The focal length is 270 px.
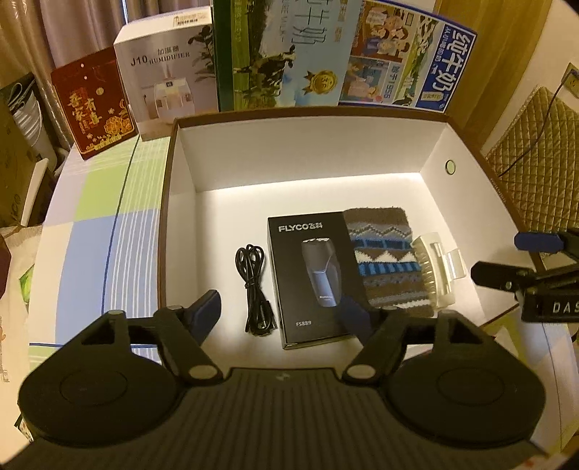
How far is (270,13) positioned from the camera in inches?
10.04

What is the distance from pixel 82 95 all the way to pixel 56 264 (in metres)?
0.235

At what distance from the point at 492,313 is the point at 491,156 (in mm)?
750

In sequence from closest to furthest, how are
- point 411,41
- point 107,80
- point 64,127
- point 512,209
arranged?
point 512,209
point 107,80
point 411,41
point 64,127

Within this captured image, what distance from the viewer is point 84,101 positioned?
0.907 feet

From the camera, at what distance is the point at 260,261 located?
10.79 inches

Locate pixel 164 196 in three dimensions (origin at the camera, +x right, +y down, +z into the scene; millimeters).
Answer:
(-88, -25, 186)

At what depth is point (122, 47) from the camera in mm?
234

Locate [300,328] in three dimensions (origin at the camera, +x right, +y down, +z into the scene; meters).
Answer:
(0.014, 0.080, 0.212)

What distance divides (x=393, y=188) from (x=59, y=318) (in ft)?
1.525

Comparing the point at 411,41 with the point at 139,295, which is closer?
the point at 139,295

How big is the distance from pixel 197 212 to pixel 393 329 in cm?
27.5

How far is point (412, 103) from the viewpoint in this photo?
46.2cm

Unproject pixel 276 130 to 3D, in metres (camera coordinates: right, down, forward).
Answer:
(-0.007, -0.103, 0.268)

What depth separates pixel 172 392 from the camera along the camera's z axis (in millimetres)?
51

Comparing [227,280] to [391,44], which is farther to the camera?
[391,44]

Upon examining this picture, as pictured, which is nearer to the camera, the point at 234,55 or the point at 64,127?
the point at 234,55

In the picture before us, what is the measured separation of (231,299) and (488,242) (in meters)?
0.298

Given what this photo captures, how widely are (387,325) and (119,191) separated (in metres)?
0.363

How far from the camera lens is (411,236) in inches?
11.36

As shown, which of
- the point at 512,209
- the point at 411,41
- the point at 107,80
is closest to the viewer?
the point at 512,209

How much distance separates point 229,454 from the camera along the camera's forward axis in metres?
0.036

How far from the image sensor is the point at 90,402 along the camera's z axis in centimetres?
4.0
